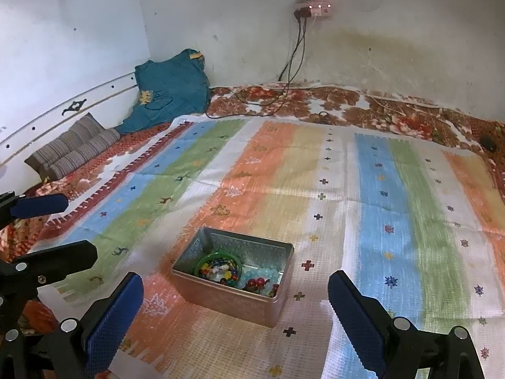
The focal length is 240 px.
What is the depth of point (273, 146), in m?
0.667
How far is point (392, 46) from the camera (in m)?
0.677
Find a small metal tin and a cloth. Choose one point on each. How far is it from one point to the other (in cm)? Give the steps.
Small metal tin: pixel (256, 252), depth ~ 34.0 cm
Cloth: pixel (174, 87), depth ~ 103.1 cm
Difference across the image ~ 74.9 cm
Depth difference = 103.1 - 34.0 = 69.1 cm
Straight-line distance = sqrt(difference across the image**2 + depth difference**2) = sqrt(74.9**2 + 69.1**2) = 101.9 cm
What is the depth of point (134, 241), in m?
0.427
